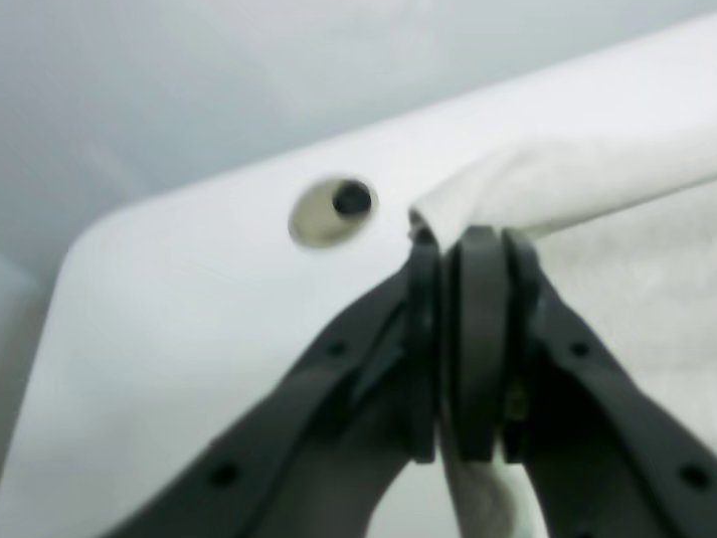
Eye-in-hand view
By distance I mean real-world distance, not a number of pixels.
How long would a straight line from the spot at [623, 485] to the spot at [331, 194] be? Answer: Roughly 38.5 centimeters
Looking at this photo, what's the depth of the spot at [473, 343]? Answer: Roughly 9.3 centimeters
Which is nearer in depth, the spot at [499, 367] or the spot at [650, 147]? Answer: The spot at [499, 367]
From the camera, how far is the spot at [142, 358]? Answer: Roughly 40.5 centimeters
